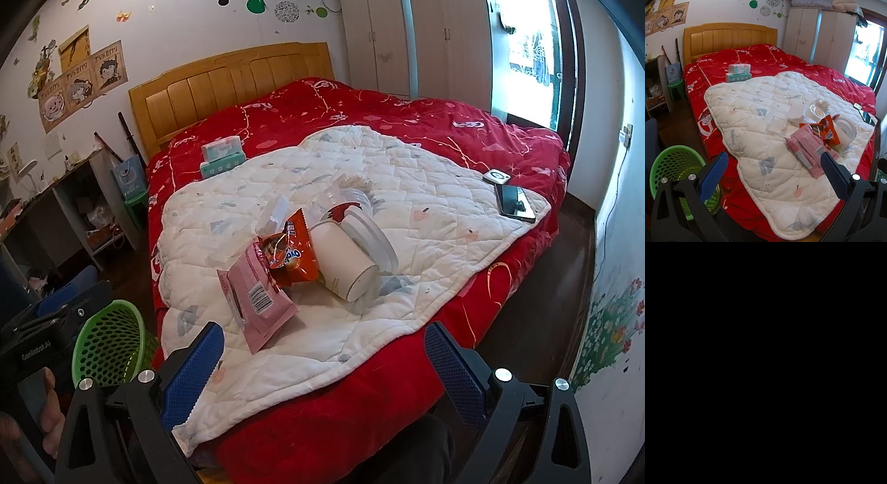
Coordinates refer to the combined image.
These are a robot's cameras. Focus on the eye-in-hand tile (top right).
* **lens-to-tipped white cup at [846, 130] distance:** 28 centimeters
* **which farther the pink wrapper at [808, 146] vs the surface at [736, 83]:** The surface at [736, 83]
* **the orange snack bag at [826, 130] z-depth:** 27 centimeters
